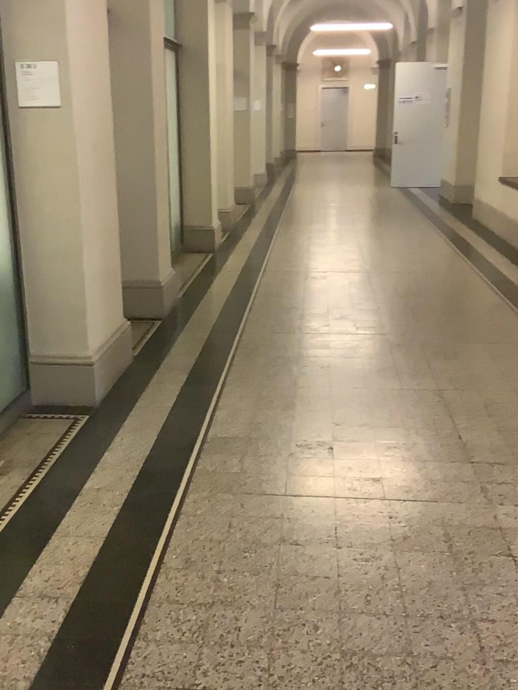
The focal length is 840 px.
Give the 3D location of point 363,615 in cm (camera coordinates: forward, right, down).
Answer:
(257, 32, 83)

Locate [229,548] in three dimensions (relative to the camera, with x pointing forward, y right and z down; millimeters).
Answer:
(2974, -105, 728)

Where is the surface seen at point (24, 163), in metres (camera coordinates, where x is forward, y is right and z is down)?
(4.18, -1.18, -0.91)

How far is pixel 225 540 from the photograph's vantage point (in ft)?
9.94

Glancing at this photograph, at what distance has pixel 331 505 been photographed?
3.30 meters

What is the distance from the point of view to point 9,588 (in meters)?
2.70

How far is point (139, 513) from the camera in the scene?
3242 millimetres

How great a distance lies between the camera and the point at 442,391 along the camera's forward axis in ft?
15.0

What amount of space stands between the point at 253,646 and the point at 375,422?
1888mm

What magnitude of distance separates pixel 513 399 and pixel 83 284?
2.35 metres

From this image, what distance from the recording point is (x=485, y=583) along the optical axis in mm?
2749

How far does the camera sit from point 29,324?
4463 mm

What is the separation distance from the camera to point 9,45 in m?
4.04

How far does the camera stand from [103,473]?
3.59 m
